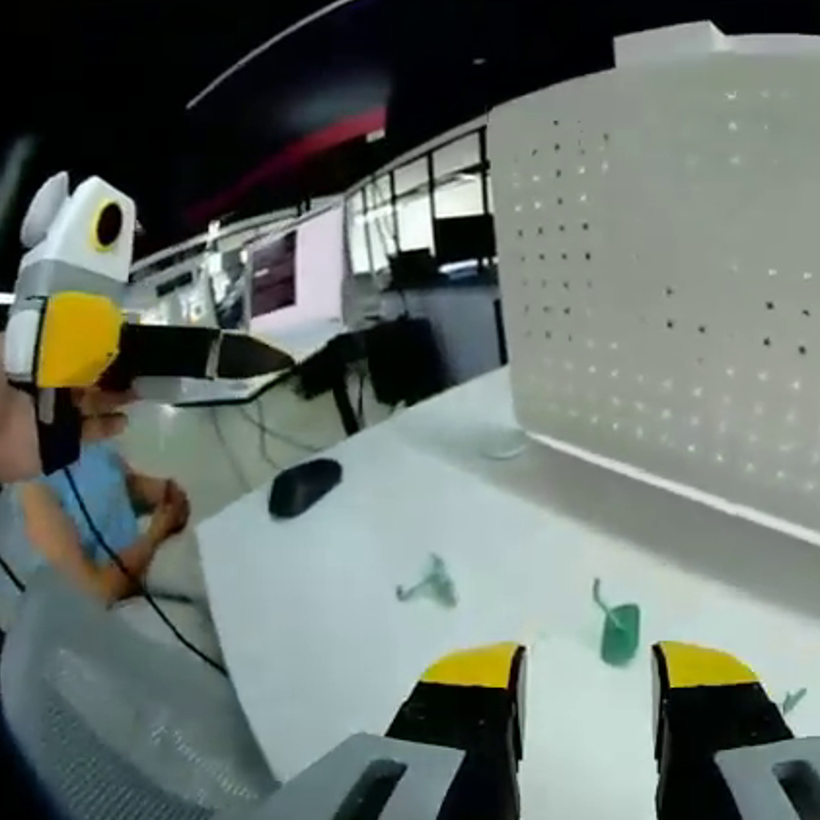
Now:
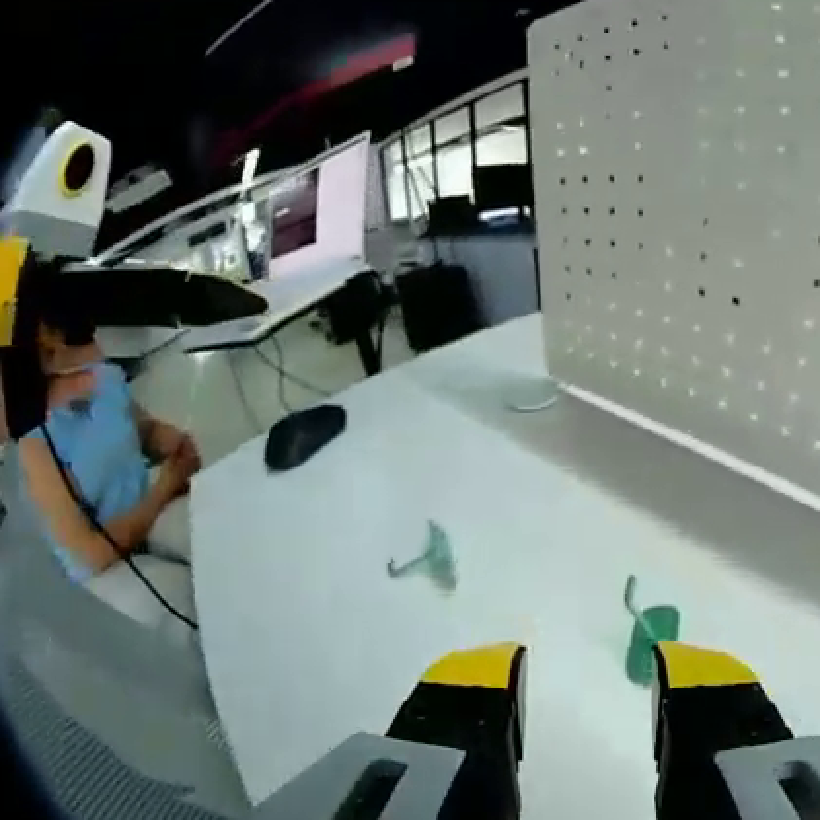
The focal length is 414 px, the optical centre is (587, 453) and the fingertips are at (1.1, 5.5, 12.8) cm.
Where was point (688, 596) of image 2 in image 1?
[651, 599]
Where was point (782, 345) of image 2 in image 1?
[710, 387]
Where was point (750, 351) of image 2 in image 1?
[685, 394]
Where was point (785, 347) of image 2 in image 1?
[713, 388]
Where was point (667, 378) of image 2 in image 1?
[618, 423]
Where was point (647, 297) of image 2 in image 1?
[598, 354]
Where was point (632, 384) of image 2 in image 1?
[589, 430]
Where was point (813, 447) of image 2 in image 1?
[745, 468]
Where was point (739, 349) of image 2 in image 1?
[675, 393]
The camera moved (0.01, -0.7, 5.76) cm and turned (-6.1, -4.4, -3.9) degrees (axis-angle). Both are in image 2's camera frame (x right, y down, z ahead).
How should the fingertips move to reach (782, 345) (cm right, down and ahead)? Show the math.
Same point in image 1: (710, 387)
Lens distortion: too large to triangulate
Depth by eye ≈ 23.3 cm
Right of the camera ≈ 12.2 cm
Down from the camera ≈ -6.8 cm
Offset = (right, down, depth) − fingertips = (12.2, -6.8, 23.3) − (1.1, 5.5, 12.8) = (11.1, -12.3, 10.5) cm
If I closed now, would that point be between the fingertips? no
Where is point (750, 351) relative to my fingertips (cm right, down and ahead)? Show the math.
Same point in image 1: (685, 394)
Lens distortion: too large to triangulate
Depth by eye ≈ 25.1 cm
Right of the camera ≈ 10.7 cm
Down from the camera ≈ -6.7 cm
Offset = (right, down, depth) − fingertips = (10.7, -6.7, 25.1) − (1.1, 5.5, 12.8) = (9.6, -12.2, 12.3) cm
If I closed now, would that point be between the fingertips? no
